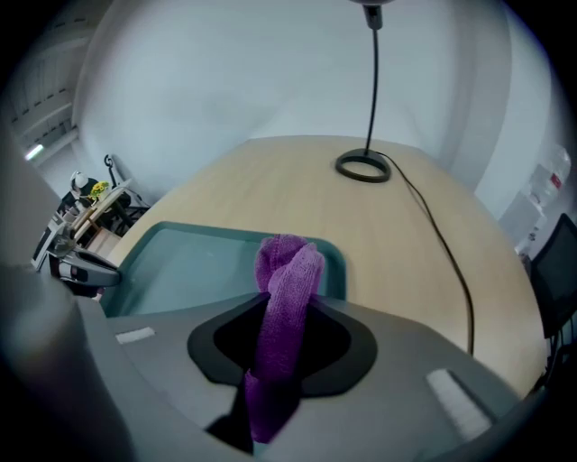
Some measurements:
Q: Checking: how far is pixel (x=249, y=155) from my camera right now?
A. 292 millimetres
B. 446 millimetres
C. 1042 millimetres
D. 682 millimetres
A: B.
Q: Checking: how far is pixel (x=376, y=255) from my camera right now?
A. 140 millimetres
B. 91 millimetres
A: A.
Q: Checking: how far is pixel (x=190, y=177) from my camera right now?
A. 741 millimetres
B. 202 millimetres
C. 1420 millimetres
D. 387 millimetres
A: D.
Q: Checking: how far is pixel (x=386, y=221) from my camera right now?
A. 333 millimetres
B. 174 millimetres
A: B.
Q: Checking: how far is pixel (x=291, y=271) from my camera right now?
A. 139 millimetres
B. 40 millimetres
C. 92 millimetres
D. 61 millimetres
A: C.
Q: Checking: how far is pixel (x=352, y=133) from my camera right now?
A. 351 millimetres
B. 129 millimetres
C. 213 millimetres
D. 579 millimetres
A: D.
